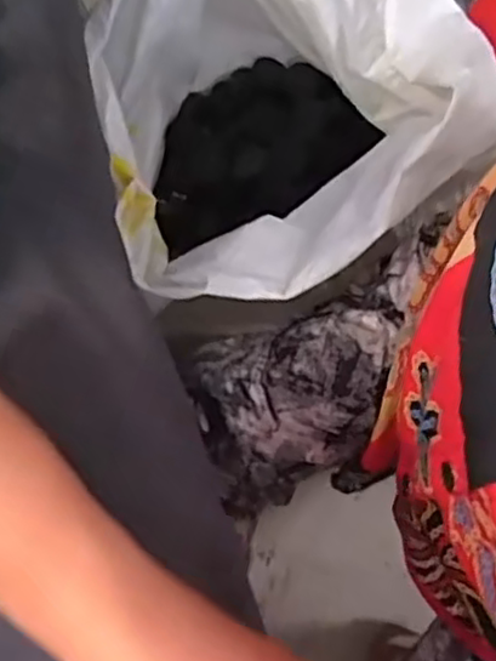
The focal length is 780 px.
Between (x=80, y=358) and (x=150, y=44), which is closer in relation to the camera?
(x=80, y=358)

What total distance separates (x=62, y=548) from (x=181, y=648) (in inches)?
2.19

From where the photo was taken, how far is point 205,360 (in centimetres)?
48.8

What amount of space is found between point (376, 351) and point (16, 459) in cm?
24.0

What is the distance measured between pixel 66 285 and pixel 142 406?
72 mm

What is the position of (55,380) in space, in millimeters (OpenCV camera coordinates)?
(-90, 23, 379)

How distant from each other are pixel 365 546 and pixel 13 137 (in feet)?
1.952

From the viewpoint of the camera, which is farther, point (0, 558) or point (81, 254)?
point (81, 254)

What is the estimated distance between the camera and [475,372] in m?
0.342

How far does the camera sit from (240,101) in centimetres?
69.8

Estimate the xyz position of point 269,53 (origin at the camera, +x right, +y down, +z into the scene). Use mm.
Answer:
(20, -247, 694)

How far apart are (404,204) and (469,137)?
58 millimetres

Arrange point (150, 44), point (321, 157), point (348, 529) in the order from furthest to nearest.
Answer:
point (348, 529) > point (321, 157) > point (150, 44)

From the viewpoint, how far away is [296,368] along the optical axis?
460 millimetres

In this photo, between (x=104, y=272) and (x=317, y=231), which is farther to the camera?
(x=317, y=231)

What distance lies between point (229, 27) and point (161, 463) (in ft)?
1.412

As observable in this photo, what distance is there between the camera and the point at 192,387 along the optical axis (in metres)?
0.471

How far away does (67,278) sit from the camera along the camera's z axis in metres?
0.388

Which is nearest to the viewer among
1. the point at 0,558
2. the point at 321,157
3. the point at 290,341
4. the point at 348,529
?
the point at 0,558

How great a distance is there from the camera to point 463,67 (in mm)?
466

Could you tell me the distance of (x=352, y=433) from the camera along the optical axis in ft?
1.565

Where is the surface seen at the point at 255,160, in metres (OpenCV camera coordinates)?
(0.007, -0.147, 0.672)

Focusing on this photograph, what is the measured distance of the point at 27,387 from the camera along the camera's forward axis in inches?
15.15
